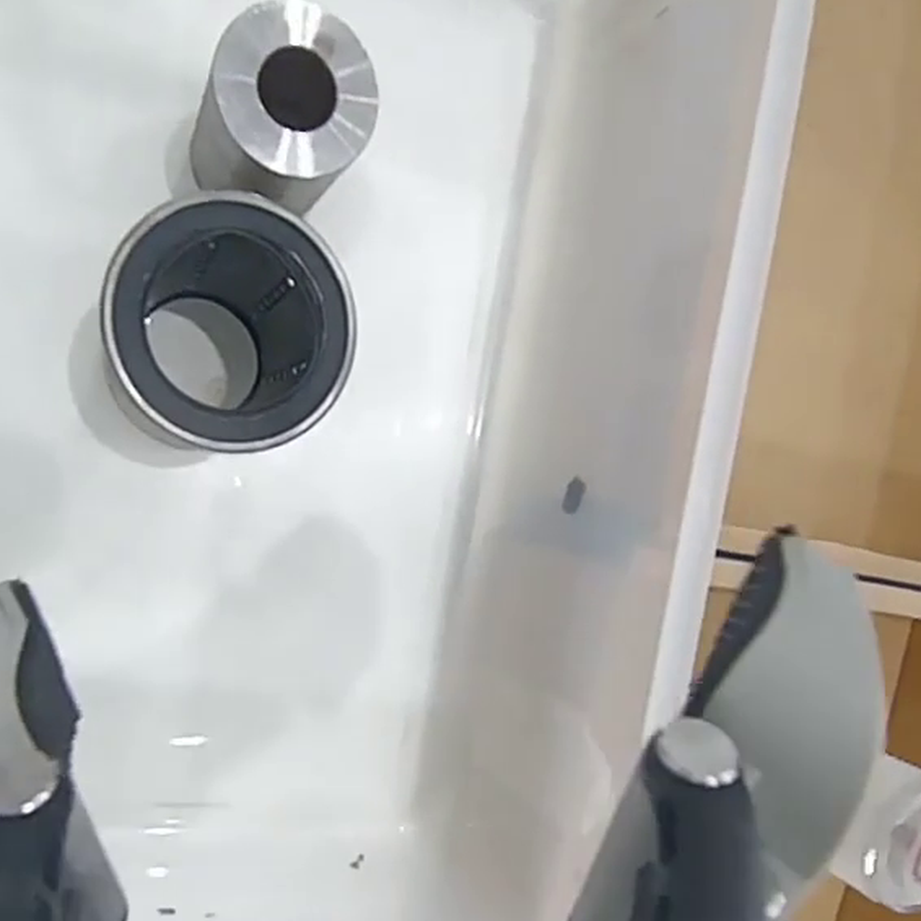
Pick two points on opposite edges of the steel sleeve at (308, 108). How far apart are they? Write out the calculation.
Actual span ≈ 3.8 cm
Edges: (207, 82), (375, 126)
Span in pixels = √((375 − 207)² + (126 − 82)²) = 174 px
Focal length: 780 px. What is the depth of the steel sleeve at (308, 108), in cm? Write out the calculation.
Distance from the camera = focal length × actual span / span in pixels = 780 × 3.8 / 174 = 17.0 cm
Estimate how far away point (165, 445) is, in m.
0.222
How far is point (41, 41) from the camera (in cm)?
19.8
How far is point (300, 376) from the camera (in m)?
0.166
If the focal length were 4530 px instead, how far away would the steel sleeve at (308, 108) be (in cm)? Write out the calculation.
Distance from the camera = focal length × actual span / span in pixels = 4530 × 3.8 / 174 = 98.9 cm
